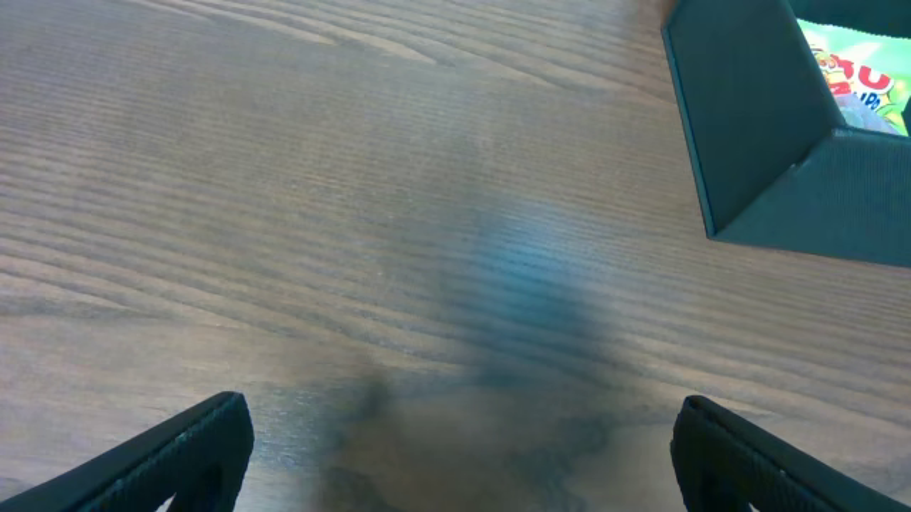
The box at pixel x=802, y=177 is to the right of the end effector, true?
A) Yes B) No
A

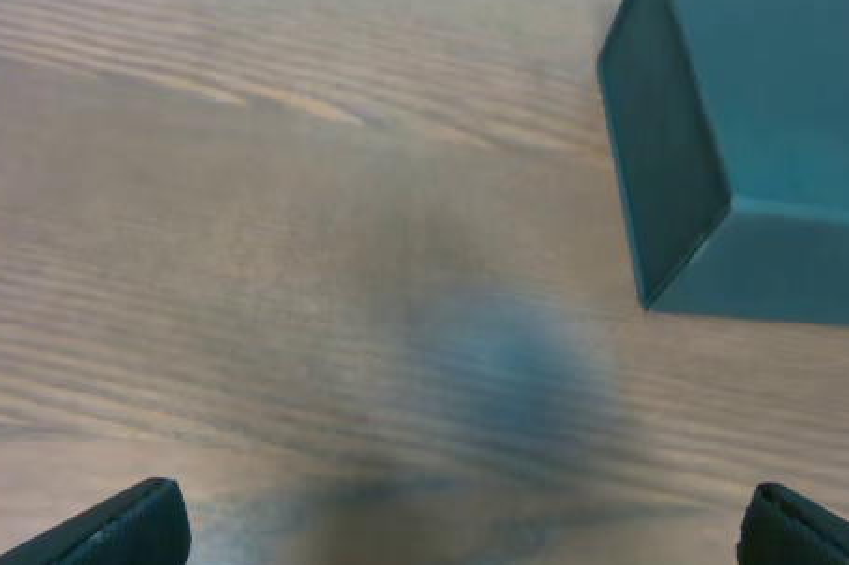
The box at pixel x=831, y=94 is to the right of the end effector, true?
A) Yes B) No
A

